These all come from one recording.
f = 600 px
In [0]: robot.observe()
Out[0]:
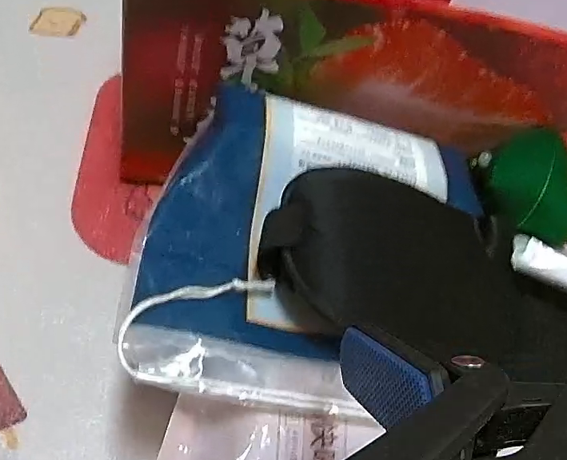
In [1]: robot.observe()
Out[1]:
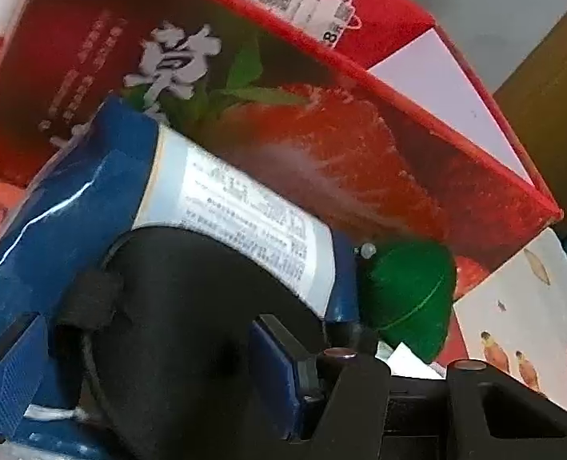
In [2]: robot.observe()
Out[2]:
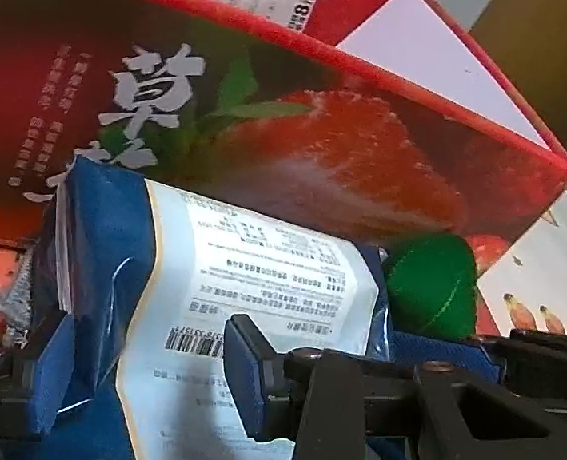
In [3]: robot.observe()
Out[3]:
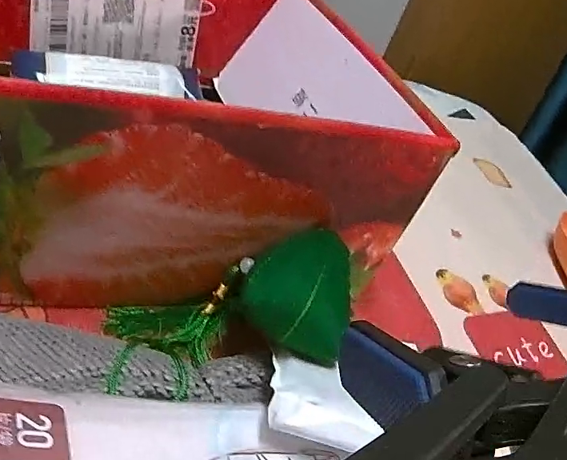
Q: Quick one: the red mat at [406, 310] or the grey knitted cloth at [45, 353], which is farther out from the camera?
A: the red mat
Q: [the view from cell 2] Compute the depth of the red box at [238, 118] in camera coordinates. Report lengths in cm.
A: around 20.7 centimetres
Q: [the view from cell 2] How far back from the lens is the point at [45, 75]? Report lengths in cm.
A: around 17.0 centimetres
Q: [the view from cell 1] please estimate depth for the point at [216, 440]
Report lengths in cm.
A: around 15.2 centimetres
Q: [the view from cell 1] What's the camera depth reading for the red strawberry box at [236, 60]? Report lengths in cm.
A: around 22.5 centimetres
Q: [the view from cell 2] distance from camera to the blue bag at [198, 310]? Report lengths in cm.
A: around 17.1 centimetres
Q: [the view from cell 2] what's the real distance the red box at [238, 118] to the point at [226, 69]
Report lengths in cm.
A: around 2.2 centimetres
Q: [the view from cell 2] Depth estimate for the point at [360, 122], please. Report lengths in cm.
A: around 22.6 centimetres
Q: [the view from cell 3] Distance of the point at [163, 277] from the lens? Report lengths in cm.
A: around 29.8 centimetres
